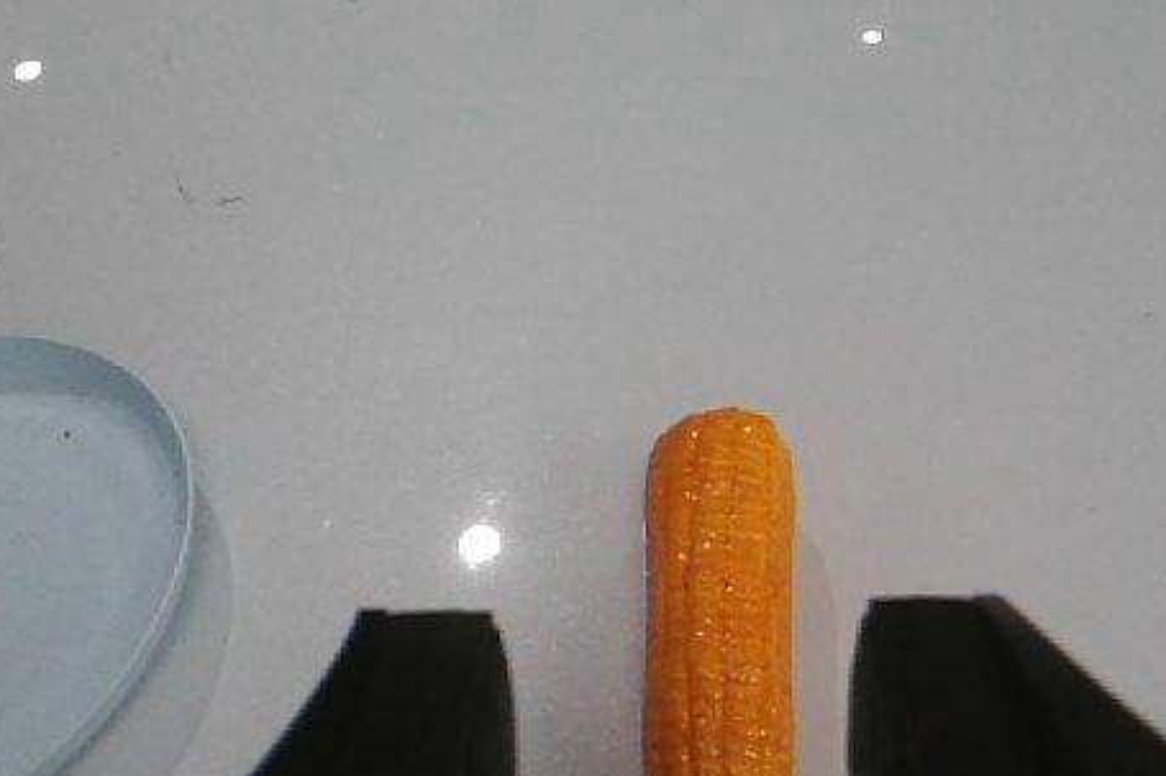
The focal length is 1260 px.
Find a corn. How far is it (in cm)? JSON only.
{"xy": [721, 500], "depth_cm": 34.8}
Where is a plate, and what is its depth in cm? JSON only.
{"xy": [14, 472], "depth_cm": 42.7}
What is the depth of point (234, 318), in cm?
46.6
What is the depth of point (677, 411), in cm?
42.4
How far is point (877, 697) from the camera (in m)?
0.10
